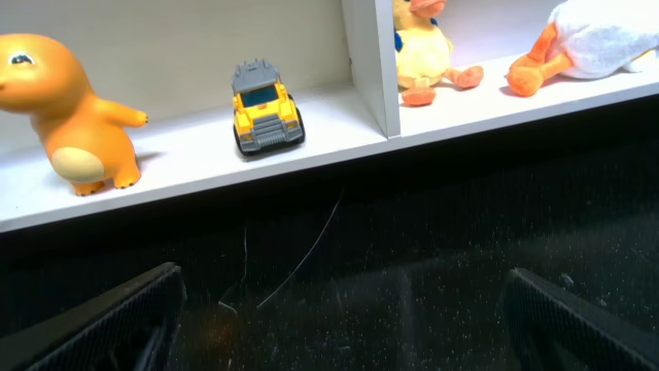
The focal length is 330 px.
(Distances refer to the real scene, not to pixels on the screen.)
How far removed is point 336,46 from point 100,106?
0.922 ft

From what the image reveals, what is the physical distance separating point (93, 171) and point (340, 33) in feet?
1.047

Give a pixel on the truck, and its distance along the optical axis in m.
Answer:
(266, 107), 0.286 m

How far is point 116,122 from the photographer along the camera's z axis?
0.295 m

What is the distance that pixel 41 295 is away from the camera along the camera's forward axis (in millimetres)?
359

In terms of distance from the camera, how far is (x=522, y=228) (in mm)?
309

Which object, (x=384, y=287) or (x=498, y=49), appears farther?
(x=498, y=49)

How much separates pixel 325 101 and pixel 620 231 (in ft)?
1.031

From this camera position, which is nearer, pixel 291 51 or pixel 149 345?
pixel 149 345

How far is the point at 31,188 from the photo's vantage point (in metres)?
0.353

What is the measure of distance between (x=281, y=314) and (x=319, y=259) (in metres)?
0.067

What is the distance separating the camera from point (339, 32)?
42.5 cm

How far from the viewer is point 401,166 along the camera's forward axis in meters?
0.436

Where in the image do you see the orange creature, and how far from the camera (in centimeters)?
[67,119], 26.7 centimeters

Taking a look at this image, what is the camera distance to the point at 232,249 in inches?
14.31

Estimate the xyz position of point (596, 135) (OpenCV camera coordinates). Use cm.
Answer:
(33.8, -6.3, 40.7)

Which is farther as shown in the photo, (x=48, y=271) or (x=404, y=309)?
(x=48, y=271)

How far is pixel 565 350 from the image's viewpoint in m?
0.071

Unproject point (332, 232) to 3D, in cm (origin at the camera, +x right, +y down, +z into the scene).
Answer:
(1.1, 4.9, 35.8)
